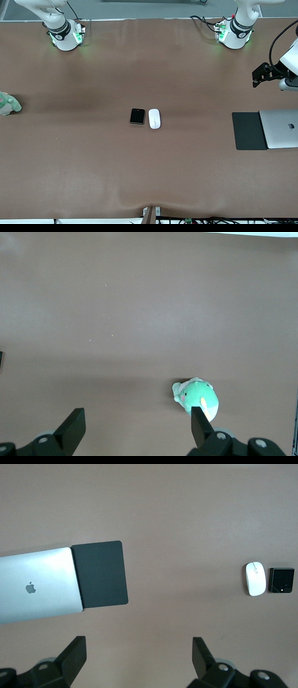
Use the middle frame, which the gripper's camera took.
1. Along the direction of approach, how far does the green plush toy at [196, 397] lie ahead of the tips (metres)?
0.310 metres
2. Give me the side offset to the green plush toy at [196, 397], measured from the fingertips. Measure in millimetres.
138 millimetres to the right
